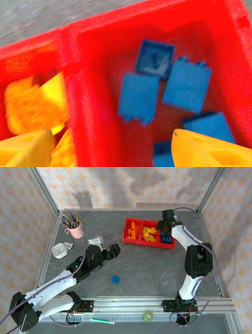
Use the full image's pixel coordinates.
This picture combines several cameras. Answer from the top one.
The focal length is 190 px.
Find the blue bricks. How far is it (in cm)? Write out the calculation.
Pixel: (139, 95)
Edges: (135, 118), (141, 74)
Size in pixels = sqrt((141 - 135)**2 + (118 - 74)**2) = 44 px
Real size ~ 4.0 cm
Depth = focal length * real size / size in pixels = 190 * 4.0 / 44 = 17.3 cm
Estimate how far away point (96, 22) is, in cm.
13.8
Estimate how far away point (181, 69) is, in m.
0.163
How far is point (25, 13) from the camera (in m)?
0.253
